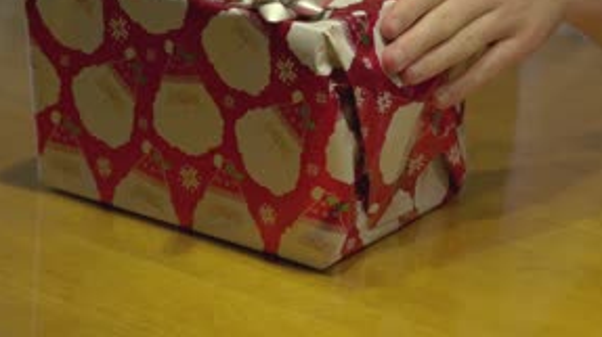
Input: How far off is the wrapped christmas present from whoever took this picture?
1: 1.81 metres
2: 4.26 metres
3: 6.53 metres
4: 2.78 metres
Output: 1
